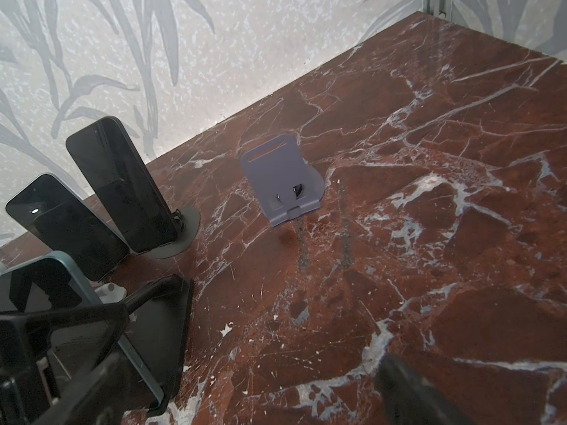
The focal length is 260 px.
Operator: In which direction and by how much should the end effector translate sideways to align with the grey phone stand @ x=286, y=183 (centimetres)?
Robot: right by 4.2 cm
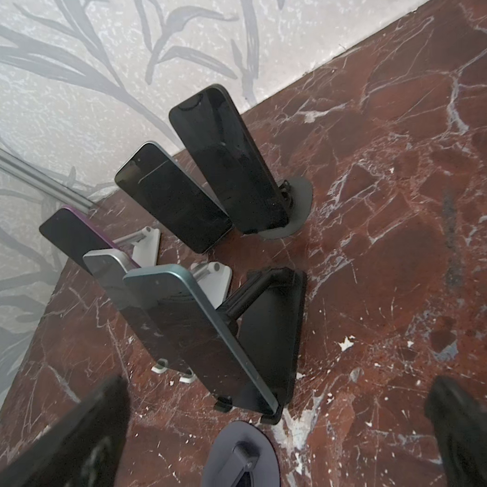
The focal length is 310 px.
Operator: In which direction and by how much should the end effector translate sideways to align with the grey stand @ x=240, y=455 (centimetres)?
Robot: left by 2.5 cm
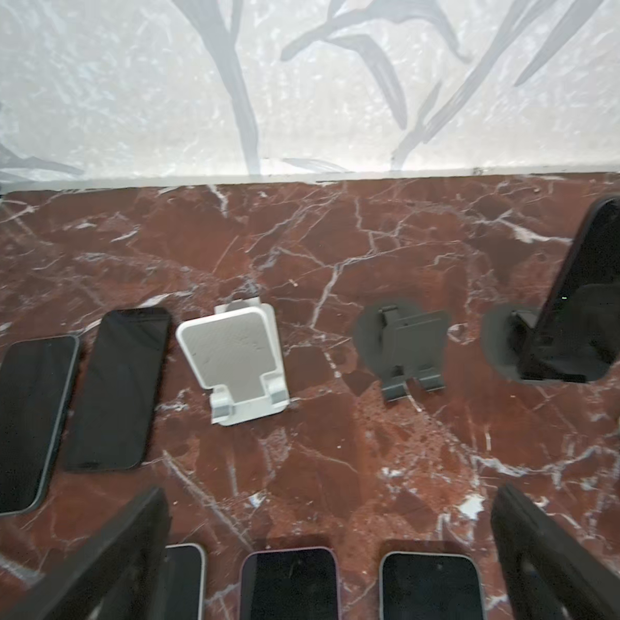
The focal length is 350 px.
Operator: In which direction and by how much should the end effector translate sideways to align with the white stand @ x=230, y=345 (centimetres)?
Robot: left by 7.4 cm
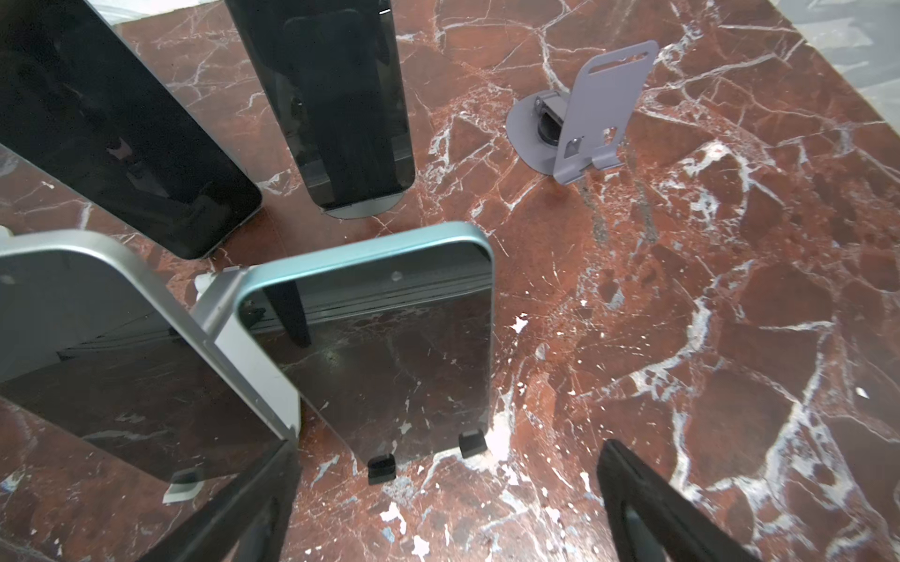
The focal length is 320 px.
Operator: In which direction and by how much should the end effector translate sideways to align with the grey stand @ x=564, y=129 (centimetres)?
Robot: right by 8.5 cm
